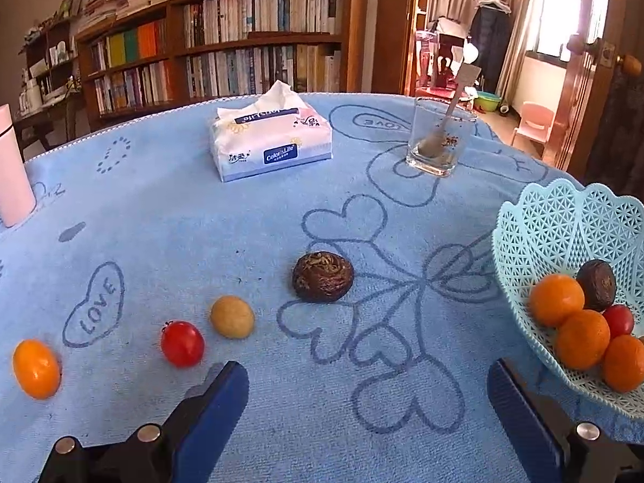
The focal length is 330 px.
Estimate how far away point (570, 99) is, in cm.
109.1
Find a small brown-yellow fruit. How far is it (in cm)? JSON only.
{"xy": [231, 316], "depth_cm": 18.0}
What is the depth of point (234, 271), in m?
0.227
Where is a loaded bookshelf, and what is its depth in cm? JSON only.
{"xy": [225, 40], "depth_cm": 104.6}
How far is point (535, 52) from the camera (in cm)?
304.4
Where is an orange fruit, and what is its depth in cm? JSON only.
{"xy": [559, 294], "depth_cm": 19.3}
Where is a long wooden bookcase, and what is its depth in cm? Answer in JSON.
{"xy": [348, 40], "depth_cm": 94.0}
